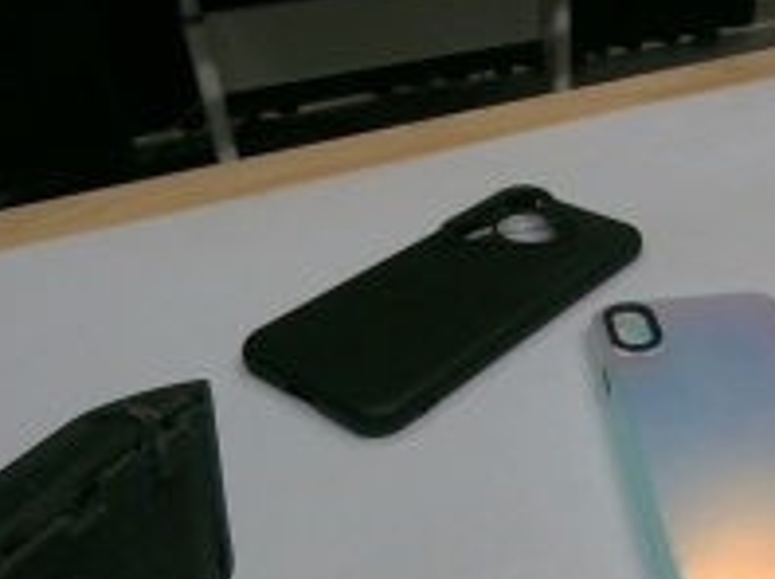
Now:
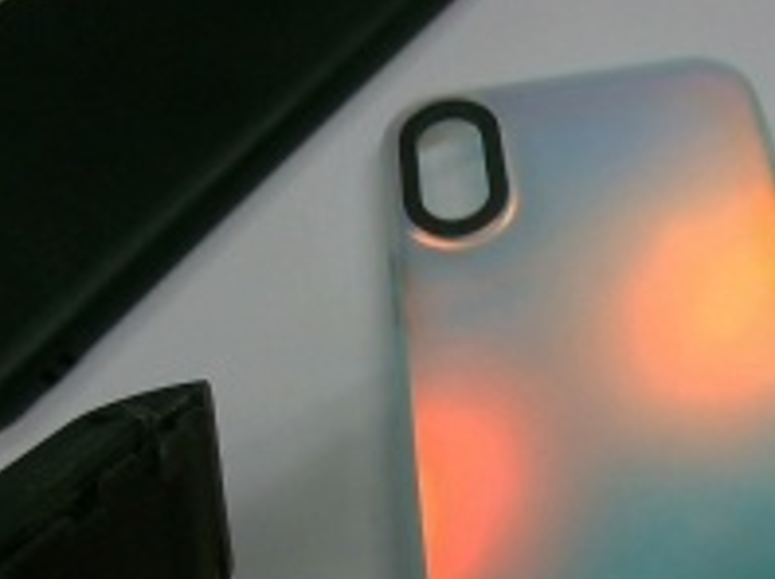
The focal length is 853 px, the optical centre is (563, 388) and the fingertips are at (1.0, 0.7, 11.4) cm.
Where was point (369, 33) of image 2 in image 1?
[579, 278]
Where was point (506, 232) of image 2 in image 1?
[662, 351]
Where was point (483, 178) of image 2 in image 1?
[648, 331]
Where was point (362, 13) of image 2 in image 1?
[574, 269]
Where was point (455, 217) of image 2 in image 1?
[637, 343]
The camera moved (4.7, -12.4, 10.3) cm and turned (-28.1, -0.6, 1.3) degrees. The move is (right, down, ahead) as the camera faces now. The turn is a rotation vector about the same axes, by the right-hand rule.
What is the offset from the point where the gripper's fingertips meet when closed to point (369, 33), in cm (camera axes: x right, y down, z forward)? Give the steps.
Match in image 1: (579, 278)
Lens distortion: small
Without the rotation = (579, 278) rotated by (28.1, 0.6, -1.3) degrees = (584, -220)
Parallax in y = -220 - 33 = -253 px
Pixels from centre = -220 - 388 = -608 px
Depth = (focal length * move down - pixels from centre * move ahead) / parallax = (853 * (-12.4) - (-608) * 10.3) / (-253) = (-10577.2 - (-6262.4)) / (-253) = -4314.8 / (-253) = 17.1 cm
Right of the camera = (x - centre x) * depth / focal length = (369 - 563) * 17.1 / 853 = -3.9 cm
Down from the camera = (y - centre y) * depth / focal length = (33 - 388) * 17.1 / 853 = -7.1 cm
From the fingertips = (right, down, depth) - fingertips = (-3.9, -7.1, 17.1) - (1.0, 0.7, 11.4) = (-4.9, -7.8, 5.7) cm
Between the fingers? no
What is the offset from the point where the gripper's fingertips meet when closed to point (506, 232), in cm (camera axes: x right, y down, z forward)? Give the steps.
Match in image 1: (662, 351)
Lens distortion: small
Without the rotation = (662, 351) rotated by (28.1, 0.6, -1.3) degrees = (682, -119)
Parallax in y = -119 - 232 = -351 px
Pixels from centre = -119 - 388 = -507 px
Depth = (focal length * move down - pixels from centre * move ahead) / parallax = (853 * (-12.4) - (-507) * 10.3) / (-351) = (-10577.2 - (-5222.1)) / (-351) = -5355.1 / (-351) = 15.3 cm
Right of the camera = (x - centre x) * depth / focal length = (506 - 563) * 15.3 / 853 = -1.0 cm
Down from the camera = (y - centre y) * depth / focal length = (232 - 388) * 15.3 / 853 = -2.8 cm
From the fingertips = (right, down, depth) - fingertips = (-1.0, -2.8, 15.3) - (1.0, 0.7, 11.4) = (-2.0, -3.5, 3.9) cm
Between the fingers? no
